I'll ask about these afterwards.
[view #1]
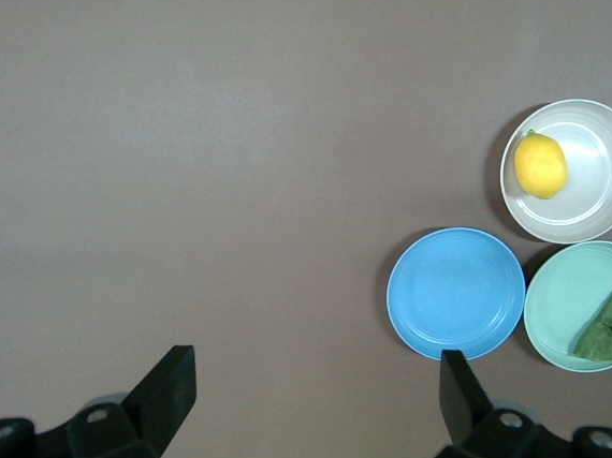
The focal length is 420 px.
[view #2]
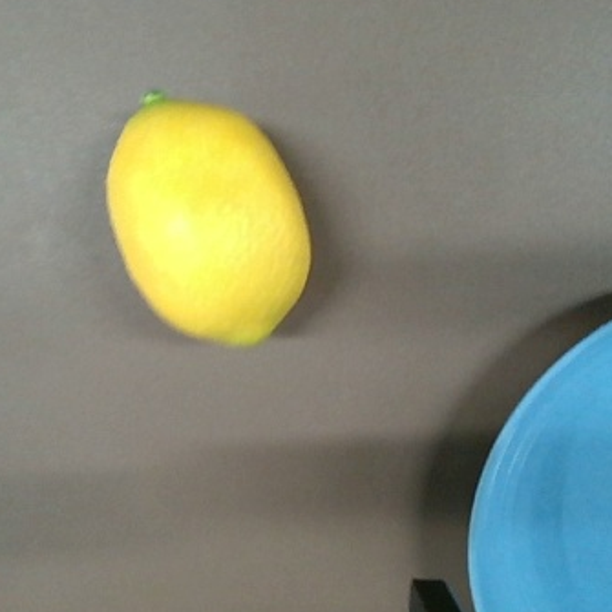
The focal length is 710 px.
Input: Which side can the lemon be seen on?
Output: Left.
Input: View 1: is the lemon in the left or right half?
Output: Right.
